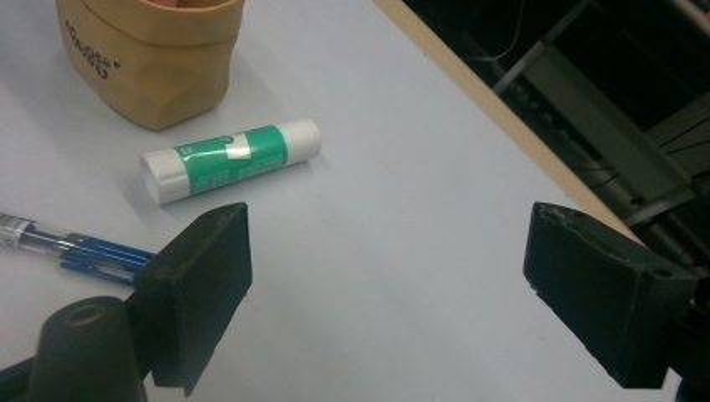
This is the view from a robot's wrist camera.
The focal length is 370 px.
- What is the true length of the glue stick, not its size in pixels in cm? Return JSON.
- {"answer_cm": 9.6}
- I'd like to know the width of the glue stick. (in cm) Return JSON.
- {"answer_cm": 2.4}
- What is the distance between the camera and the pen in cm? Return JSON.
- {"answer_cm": 14.5}
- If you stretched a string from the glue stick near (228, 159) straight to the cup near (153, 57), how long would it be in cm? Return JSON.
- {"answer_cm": 5.5}
